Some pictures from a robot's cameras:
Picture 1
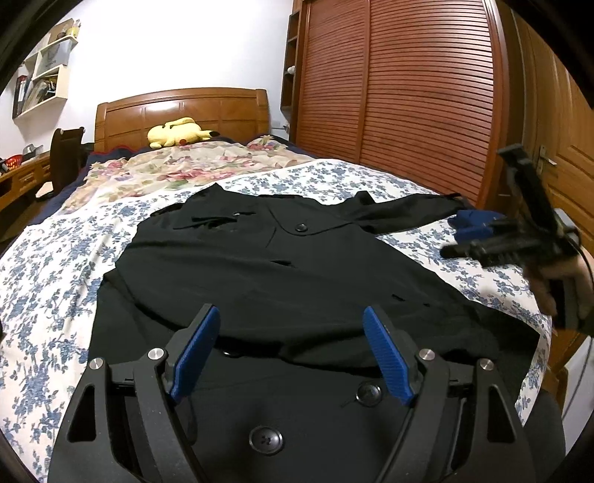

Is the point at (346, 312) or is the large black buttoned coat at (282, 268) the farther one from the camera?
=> large black buttoned coat at (282, 268)
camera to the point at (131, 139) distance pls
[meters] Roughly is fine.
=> 1.2
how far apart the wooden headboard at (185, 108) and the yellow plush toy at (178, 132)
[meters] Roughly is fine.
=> 0.3
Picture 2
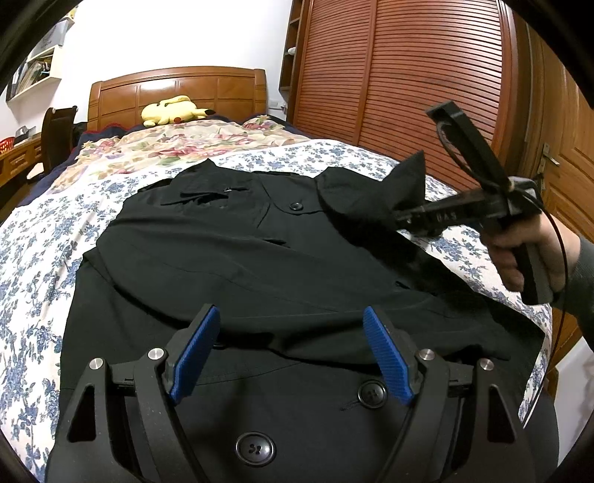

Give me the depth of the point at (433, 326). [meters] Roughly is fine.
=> 0.2
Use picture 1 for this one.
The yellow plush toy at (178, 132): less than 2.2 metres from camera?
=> Yep.
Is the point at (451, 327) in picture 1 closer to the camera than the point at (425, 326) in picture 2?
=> Nope.
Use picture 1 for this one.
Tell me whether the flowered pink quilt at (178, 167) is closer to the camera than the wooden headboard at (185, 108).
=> Yep.
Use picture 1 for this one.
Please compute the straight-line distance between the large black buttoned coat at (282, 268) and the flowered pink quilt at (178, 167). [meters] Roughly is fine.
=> 1.0
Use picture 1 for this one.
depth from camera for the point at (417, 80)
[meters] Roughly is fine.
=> 0.6
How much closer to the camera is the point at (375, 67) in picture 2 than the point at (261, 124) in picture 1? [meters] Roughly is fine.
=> 0.9
